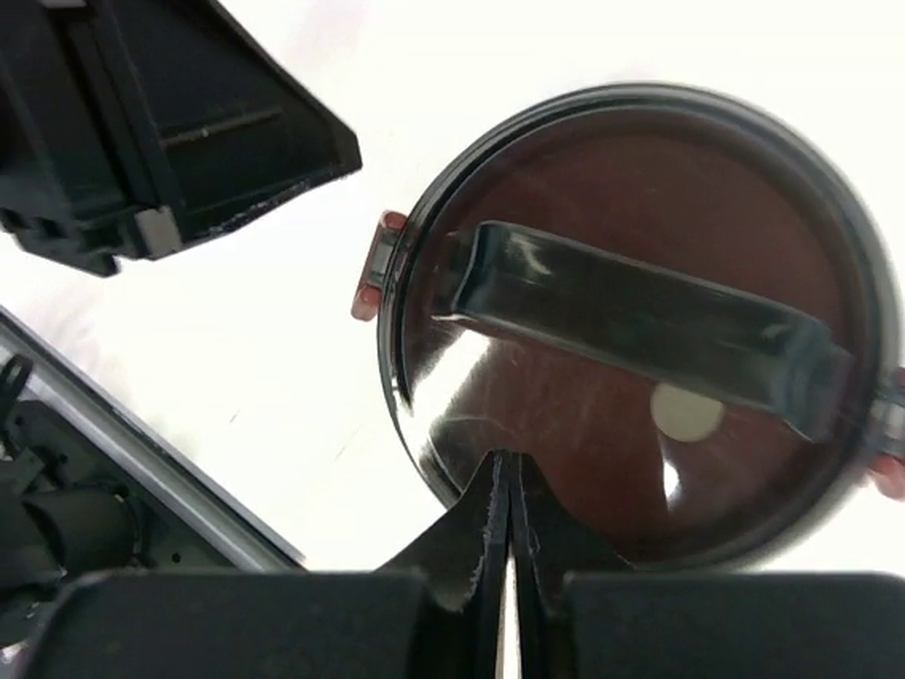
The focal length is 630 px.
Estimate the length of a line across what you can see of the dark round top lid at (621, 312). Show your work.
Physical span ~ 14.0 cm
Opposite edges: (398, 247), (875, 387)
Span in the image = sqrt((875 - 398)**2 + (387 - 247)**2) = 497 px
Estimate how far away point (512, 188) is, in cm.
17.9
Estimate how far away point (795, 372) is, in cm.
14.2
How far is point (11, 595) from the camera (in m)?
0.284
